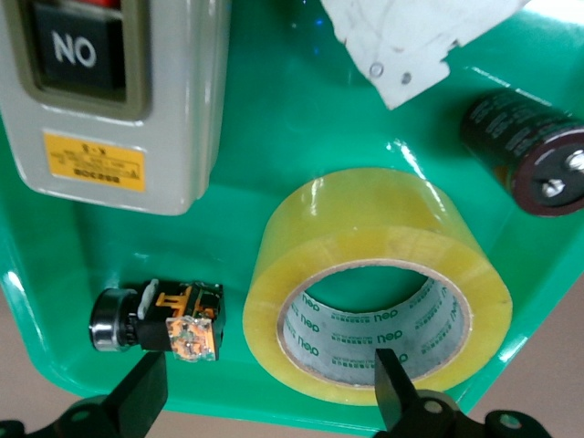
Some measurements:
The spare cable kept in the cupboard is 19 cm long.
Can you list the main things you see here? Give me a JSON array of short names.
["grey switch box", "roll of tape", "dark cylinder with screw terminals", "small electrical component", "pale flat plate with holes", "tray", "gripper fingers"]
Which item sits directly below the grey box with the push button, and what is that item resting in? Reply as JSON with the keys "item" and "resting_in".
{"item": "small black and orange electrical component", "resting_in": "tray"}
How far away does the small black-and-orange component seen at <159, 321> sit from the point where this was shot (cm)? Round it. Number only.
18
For my depth test, please say which of the yellow label seen at <96, 162> and the spot at <183, 346> is the farther object.
spot at <183, 346>
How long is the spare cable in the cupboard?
19 cm
Depth reading at the spot at <330, 340> (cm)? Round it. Number only.
19
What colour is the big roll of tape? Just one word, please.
Yellow
Find the depth of the black cylindrical capacitor seen at <530, 155>. I need it in cm. Round it. Number only.
10
